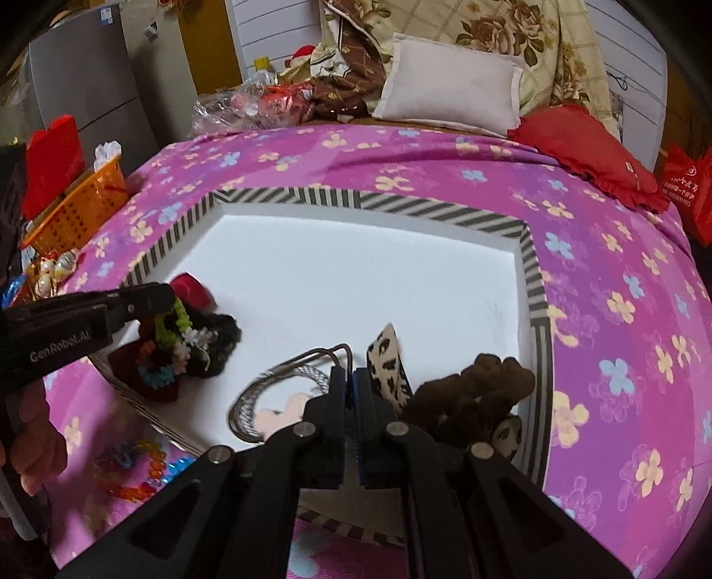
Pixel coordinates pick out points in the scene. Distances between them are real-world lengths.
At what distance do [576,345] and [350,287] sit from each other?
7.07 inches

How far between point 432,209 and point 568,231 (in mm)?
181

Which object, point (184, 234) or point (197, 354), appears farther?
point (184, 234)

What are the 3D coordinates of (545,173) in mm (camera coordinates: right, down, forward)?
(331, -215, 315)

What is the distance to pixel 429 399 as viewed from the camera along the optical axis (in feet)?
0.371

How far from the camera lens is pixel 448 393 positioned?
112mm

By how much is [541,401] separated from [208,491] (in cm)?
14.3

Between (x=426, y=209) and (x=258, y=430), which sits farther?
(x=426, y=209)

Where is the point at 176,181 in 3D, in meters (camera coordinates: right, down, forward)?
(-0.346, -0.254, 0.445)

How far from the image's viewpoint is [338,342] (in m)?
0.173

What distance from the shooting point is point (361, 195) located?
22.2 cm

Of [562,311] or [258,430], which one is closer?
[258,430]

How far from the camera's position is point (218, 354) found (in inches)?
6.52

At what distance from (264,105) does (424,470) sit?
933 millimetres

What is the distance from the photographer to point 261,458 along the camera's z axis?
0.064 meters

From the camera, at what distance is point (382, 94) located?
61.1cm

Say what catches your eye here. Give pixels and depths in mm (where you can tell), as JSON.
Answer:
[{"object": "dark brown scrunchie", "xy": [476, 392], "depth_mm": 106}, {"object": "leopard-print hair tie", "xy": [392, 369]}, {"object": "bright multicoloured bead bracelet", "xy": [133, 467]}, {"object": "black scrunchie", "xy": [221, 339], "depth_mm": 170}]

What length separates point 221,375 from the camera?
0.545 ft
